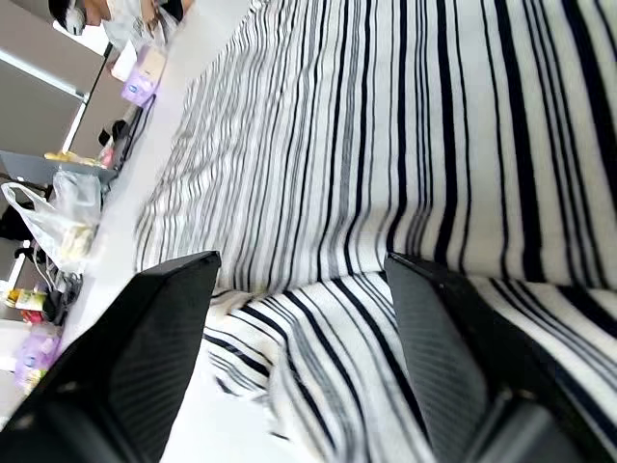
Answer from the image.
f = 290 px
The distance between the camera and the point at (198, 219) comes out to 26.1 centimetres.
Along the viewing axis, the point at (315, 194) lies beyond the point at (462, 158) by 4.8 centimetres.
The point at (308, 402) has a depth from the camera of 11.4 centimetres.
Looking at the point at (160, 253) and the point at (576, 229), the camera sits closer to the point at (576, 229).
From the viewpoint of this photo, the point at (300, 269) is 14.3 centimetres away.
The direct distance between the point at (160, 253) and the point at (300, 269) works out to 22.4 centimetres.
